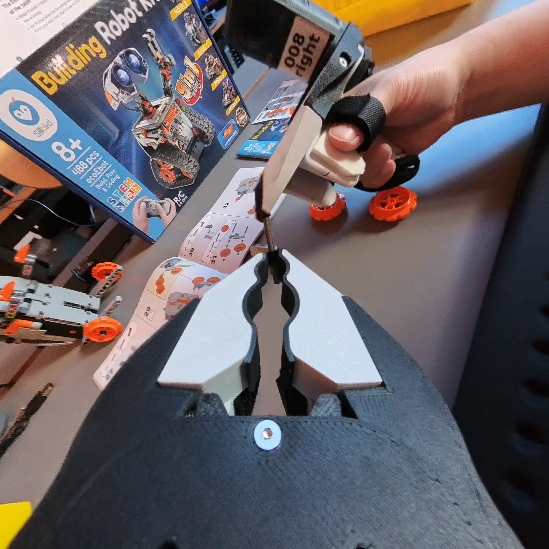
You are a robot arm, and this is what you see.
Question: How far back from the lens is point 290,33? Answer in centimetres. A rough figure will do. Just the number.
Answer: 18

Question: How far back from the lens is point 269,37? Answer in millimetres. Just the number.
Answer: 184

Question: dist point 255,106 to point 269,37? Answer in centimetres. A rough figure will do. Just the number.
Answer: 36

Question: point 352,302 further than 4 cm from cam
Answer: Yes.

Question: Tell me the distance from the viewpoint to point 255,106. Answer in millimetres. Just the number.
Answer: 496

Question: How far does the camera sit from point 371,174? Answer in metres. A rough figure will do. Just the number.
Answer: 0.19

